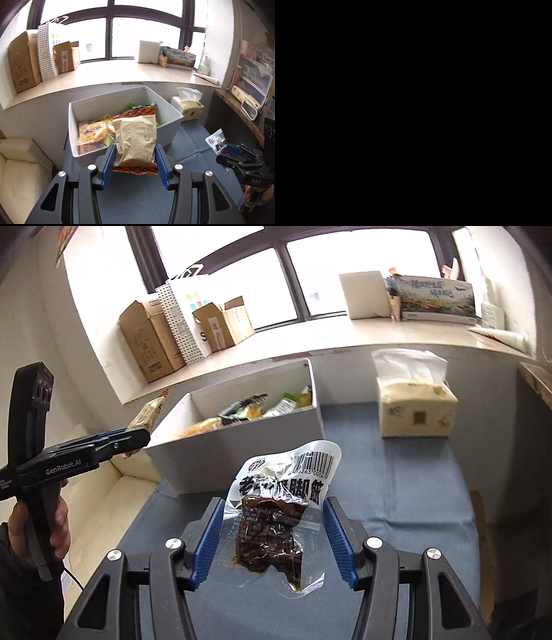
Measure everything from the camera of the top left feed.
distance the white rectangular bin near (x=169, y=130) to the beige paper-look snack packet near (x=135, y=135) = 0.189 m.
distance point (x=153, y=102) to the windowsill near (x=106, y=72) = 0.296 m.
distance point (x=199, y=113) to point (x=162, y=158) = 0.446 m.
